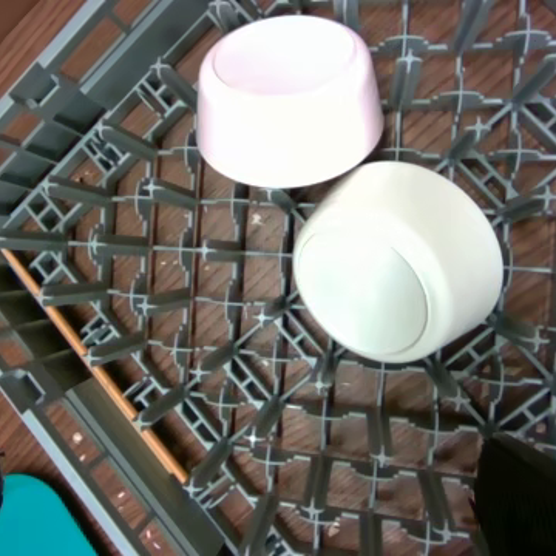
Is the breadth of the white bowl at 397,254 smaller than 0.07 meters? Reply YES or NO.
NO
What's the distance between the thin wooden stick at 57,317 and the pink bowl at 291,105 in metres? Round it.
Roughly 0.26 meters in a straight line.
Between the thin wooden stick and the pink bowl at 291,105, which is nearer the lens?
The pink bowl.
